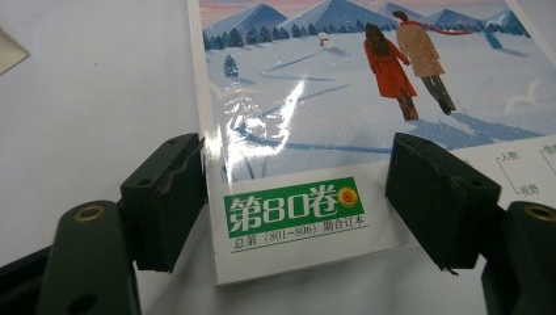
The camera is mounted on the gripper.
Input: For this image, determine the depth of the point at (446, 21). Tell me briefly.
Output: I'd estimate 17 cm.
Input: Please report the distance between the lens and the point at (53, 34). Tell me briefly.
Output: Maybe 14 cm.
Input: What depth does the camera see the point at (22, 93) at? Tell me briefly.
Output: 12 cm, roughly.
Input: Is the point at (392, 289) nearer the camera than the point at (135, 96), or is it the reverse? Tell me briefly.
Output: Going with the point at (392, 289).
